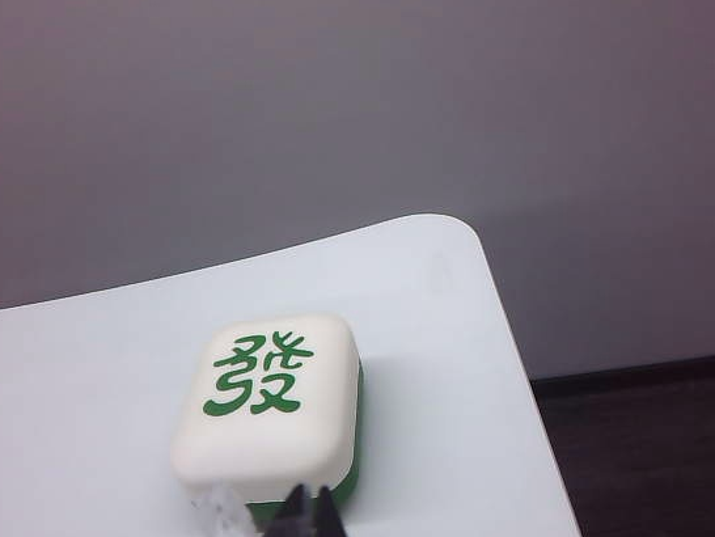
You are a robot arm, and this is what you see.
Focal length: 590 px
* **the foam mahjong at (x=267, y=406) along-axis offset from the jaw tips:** 5.6 inches
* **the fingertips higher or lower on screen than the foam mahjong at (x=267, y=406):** lower
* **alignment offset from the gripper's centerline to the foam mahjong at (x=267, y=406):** 1.6 inches to the left / 4.8 inches down
